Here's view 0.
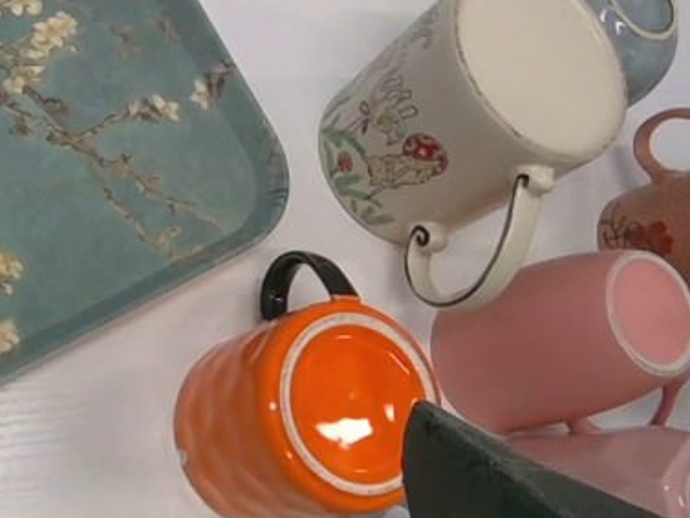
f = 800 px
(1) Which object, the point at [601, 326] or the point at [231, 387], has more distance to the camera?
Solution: point at [601, 326]
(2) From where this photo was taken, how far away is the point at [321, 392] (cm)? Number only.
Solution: 29.9
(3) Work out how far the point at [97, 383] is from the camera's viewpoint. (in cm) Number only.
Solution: 33.4
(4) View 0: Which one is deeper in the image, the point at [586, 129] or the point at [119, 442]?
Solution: point at [586, 129]
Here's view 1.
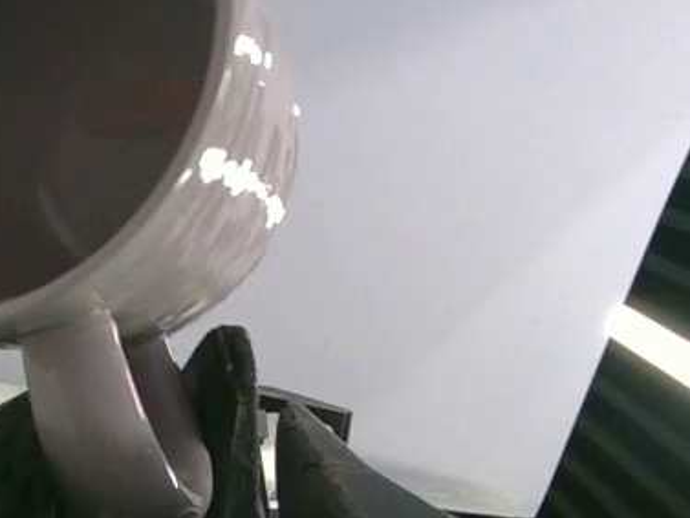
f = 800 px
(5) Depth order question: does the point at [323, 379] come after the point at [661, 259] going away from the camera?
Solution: no
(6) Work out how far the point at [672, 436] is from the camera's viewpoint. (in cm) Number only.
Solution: 228.9
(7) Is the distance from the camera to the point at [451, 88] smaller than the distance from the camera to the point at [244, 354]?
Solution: no
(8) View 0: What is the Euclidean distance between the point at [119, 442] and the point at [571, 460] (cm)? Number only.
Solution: 20.4
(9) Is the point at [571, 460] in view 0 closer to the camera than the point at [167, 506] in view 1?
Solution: no
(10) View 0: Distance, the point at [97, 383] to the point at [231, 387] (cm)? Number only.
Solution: 7.1
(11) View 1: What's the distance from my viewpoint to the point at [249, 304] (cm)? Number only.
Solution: 92.5
